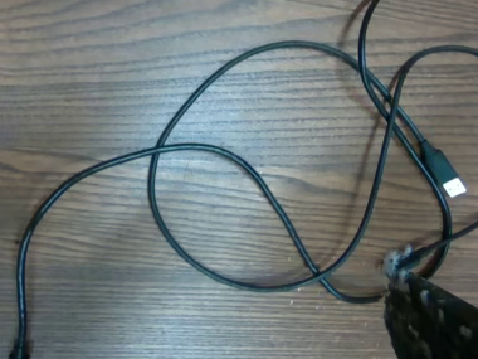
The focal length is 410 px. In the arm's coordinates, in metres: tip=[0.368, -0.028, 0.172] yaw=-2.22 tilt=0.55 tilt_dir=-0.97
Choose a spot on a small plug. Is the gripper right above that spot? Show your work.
Small plug: pixel (434, 159)
Going straight down, the gripper lands at: (140, 209)
Error right in the image ≈ 0.217 m
Error up in the image ≈ 0.037 m
Image right, in the arm's axes = (cos(yaw), sin(yaw)) = (cos(-2.22), sin(-2.22)) = (-0.605, -0.797)
Image up, in the arm's axes = (-sin(yaw), cos(yaw)) = (0.797, -0.605)
Move = error right * image right + error up * image up = 0.217 * (-0.605, -0.797) + 0.037 * (0.797, -0.605) = (-0.102, -0.195) m
Target = tip + move = (0.368, -0.028) + (-0.102, -0.195) = (0.266, -0.223) m
Distance to move = sqrt((-0.102)^2 + (-0.195)^2) = 0.220 m
Lined up (within 0.02 m)? 0.220 >= 0.02, so no
